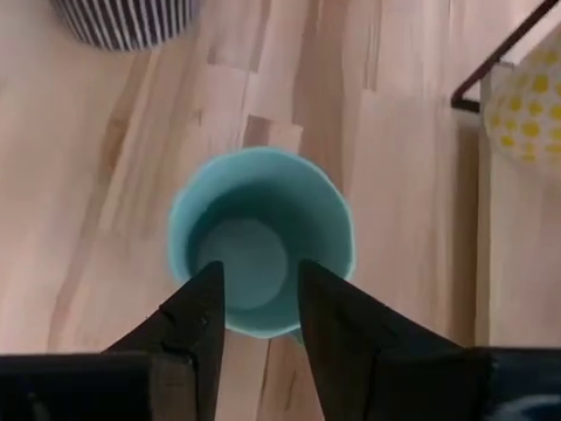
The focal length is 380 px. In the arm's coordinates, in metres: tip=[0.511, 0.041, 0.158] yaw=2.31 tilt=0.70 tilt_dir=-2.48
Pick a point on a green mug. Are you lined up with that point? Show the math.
Green mug: pixel (262, 215)
Spot straight below the gripper: (229, 315)
Offset right in the picture: about 0.021 m
Offset up in the picture: about 0.066 m
Picture right, in the arm's axes = (cos(yaw), sin(yaw)) = (cos(2.31), sin(2.31)) = (-0.674, 0.739)
Picture up, in the arm's axes = (-sin(yaw), cos(yaw)) = (-0.739, -0.674)
Move = offset right * picture right + offset up * picture up = 0.021 * (-0.674, 0.739) + 0.066 * (-0.739, -0.674) = (-0.063, -0.029) m
Goal = tip + move = (0.511, 0.041) + (-0.063, -0.029) = (0.448, 0.012) m
Length of the move = sqrt((-0.063)^2 + (-0.029)^2) = 0.069 m
Lined up (within 0.02 m)? 0.069 >= 0.02, so no
